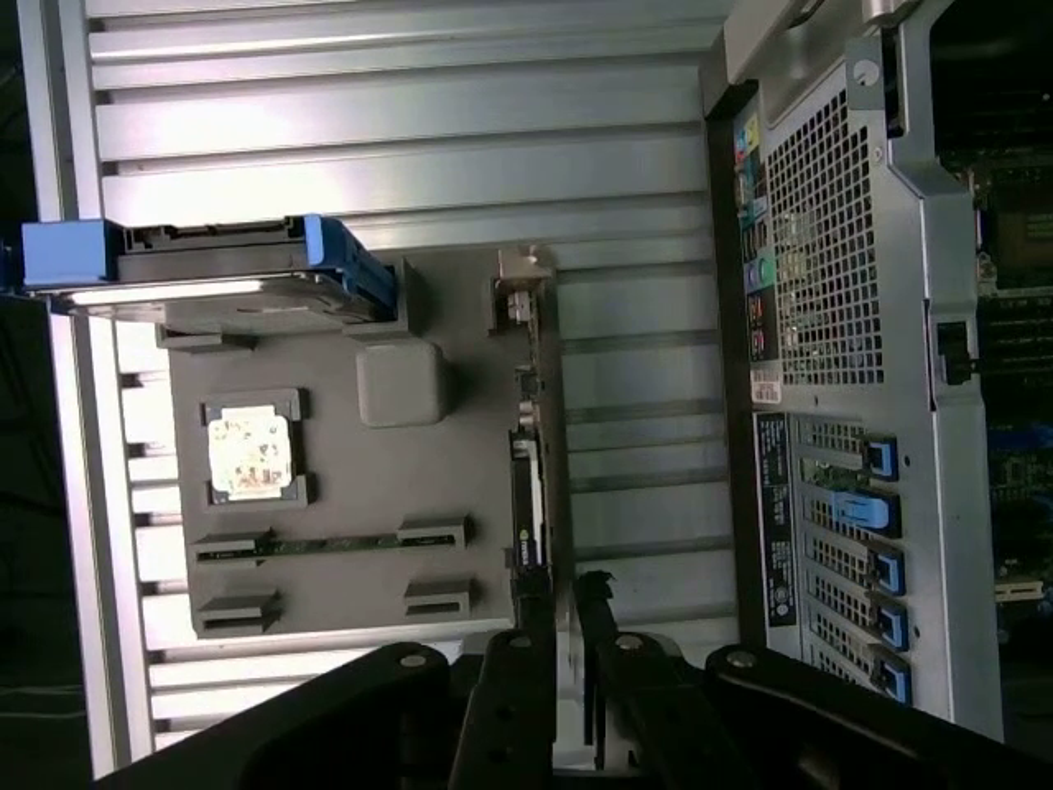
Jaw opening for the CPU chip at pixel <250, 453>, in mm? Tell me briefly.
Approximately 44 mm.
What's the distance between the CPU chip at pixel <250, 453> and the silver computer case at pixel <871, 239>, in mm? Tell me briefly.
About 304 mm apart.
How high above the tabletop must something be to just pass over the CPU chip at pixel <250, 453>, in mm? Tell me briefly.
It reaches 23 mm.
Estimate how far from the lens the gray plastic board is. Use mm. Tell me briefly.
Depth: 360 mm.
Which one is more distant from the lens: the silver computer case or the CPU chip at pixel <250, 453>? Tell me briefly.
The CPU chip is deeper.
